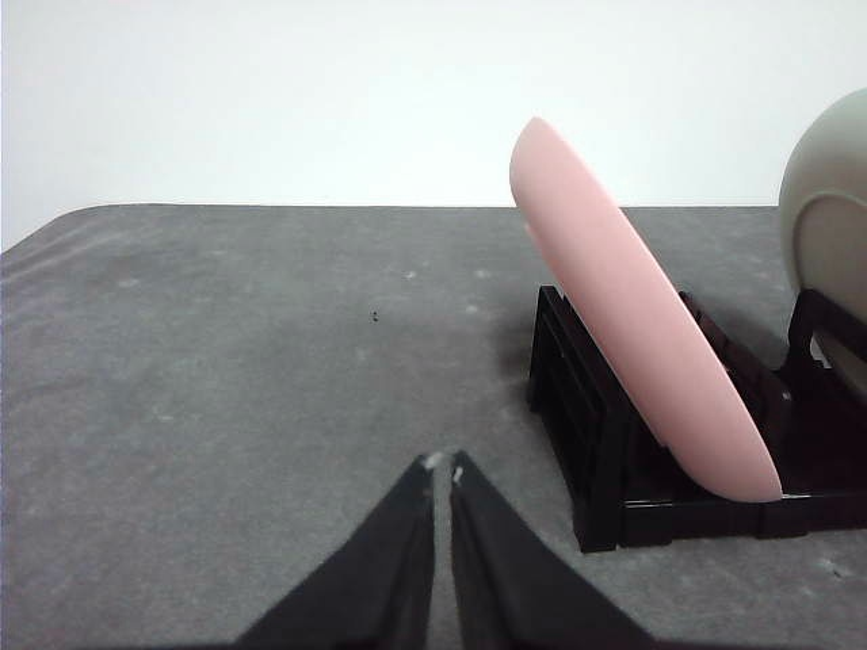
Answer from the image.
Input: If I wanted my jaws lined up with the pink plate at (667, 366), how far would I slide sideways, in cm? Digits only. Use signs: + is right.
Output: 7.1
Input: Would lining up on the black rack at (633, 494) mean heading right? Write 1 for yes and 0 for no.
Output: 1
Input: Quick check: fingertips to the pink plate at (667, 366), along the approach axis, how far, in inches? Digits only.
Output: 3.0
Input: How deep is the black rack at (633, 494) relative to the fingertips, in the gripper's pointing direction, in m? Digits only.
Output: 0.128
